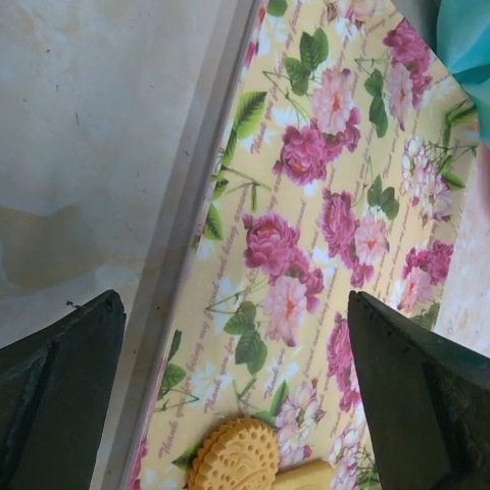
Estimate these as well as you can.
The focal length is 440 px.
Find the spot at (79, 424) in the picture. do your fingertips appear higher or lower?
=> higher
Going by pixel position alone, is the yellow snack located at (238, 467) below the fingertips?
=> yes
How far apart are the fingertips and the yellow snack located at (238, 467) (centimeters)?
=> 9.3 cm
